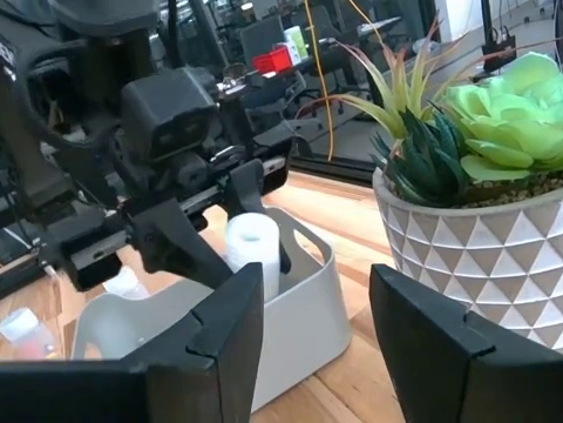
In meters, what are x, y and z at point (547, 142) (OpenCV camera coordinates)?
(0.113, -0.029, 0.160)

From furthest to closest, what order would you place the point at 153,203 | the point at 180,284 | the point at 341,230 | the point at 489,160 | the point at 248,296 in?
the point at 341,230
the point at 180,284
the point at 153,203
the point at 489,160
the point at 248,296

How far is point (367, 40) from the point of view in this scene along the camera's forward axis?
3.347 meters

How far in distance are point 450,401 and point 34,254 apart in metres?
0.820

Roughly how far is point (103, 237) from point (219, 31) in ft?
12.421

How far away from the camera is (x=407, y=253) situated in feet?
0.712

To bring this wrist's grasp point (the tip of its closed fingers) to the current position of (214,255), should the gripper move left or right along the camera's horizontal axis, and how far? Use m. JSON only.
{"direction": "left", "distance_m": 0.052}

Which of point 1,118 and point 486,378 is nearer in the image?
point 486,378

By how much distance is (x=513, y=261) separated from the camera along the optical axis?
178 millimetres

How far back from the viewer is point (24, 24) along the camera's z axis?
0.812ft

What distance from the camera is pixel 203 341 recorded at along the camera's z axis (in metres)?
0.064

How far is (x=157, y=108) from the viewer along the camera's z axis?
0.211m

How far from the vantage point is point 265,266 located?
0.218 meters

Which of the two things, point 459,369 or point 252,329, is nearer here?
point 459,369

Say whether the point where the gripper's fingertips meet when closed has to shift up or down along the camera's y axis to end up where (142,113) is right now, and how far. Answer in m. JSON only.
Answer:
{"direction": "up", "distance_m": 0.073}

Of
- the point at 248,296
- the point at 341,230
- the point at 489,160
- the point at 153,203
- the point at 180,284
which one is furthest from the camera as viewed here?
the point at 341,230

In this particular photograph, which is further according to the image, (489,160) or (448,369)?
(489,160)

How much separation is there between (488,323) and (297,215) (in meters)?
0.457

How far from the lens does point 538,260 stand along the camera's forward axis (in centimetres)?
17.5

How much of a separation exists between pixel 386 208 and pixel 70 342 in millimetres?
414

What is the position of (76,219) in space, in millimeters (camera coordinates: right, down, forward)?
(-119, 4, 223)

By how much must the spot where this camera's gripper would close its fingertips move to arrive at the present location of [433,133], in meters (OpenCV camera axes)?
(0.064, -0.058, 0.081)

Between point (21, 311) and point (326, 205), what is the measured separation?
1.251ft

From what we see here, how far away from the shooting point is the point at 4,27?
0.250 metres

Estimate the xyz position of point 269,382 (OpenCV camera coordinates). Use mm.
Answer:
(-8, 114, 254)

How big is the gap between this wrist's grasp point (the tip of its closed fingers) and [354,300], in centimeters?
24.3

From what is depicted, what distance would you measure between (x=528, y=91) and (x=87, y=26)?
0.246 meters
